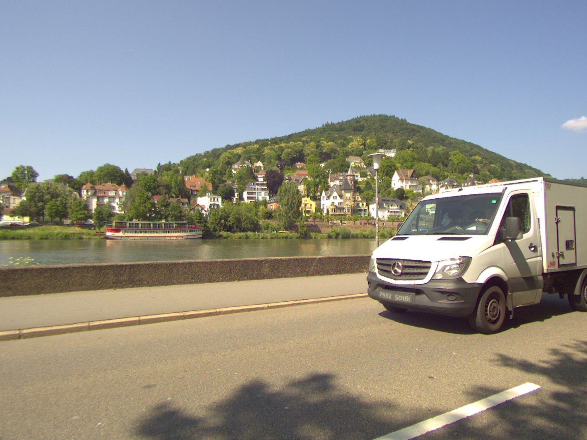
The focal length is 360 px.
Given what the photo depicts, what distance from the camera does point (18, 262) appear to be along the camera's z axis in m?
7.48

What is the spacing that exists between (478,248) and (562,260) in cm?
221

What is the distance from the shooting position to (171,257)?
897cm

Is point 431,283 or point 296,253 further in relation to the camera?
point 296,253

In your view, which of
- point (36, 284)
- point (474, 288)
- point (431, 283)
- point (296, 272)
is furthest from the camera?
point (296, 272)

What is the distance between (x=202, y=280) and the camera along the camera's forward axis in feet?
30.5

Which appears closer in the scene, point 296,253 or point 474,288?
point 474,288

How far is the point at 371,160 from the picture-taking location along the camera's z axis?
12.7 metres

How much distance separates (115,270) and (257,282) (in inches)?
136

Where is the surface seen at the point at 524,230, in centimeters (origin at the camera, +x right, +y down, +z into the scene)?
(378, 16, 612)

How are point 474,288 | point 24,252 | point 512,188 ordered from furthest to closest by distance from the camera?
1. point 24,252
2. point 512,188
3. point 474,288

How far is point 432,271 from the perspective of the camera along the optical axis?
626cm

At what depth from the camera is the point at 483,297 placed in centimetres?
563

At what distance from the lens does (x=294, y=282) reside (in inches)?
373

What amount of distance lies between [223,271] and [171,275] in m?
1.42

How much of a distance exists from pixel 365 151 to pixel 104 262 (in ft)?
29.1

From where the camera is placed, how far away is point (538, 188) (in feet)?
21.9

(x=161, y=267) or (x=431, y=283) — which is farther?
(x=161, y=267)

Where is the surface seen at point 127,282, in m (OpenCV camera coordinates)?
(-3.98, 1.44, 8.45)

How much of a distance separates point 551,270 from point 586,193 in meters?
1.99

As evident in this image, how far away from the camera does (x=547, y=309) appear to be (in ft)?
23.1

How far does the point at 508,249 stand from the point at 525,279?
2.38 feet

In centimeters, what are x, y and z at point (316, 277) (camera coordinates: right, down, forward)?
(64, 157, 1023)
